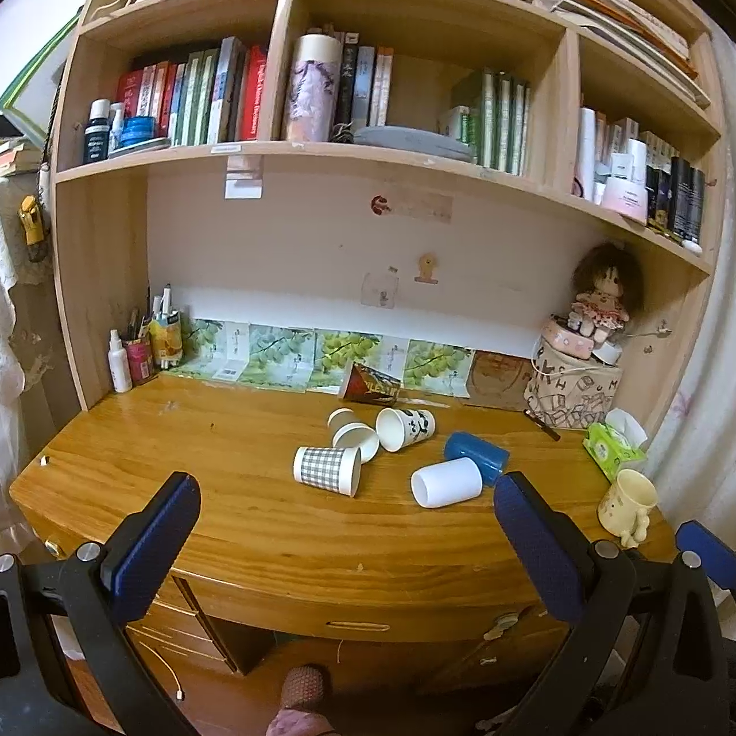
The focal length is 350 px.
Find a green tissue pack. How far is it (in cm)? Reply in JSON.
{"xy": [614, 449], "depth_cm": 51.9}
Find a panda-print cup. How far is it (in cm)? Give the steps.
Pixel: (405, 429)
Opposite edges: (405, 409), (405, 447)
Span in pixels = 447 − 409 = 38 px
Real span ≈ 6.2 cm
Distance = focal length × real span ÷ span in pixels = 350 × 6.2 ÷ 38 = 57.1 cm
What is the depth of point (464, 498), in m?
0.466
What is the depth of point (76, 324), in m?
0.510
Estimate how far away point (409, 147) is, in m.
0.373
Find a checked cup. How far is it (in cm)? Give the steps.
Pixel: (326, 469)
Opposite edges: (322, 489), (331, 447)
Span in pixels = √((331 − 322)² + (489 − 447)²) = 43 px
Real span ≈ 5.9 cm
Distance = focal length × real span ÷ span in pixels = 350 × 5.9 ÷ 43 = 48.0 cm
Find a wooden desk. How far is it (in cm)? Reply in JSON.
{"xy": [240, 523], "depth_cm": 41.7}
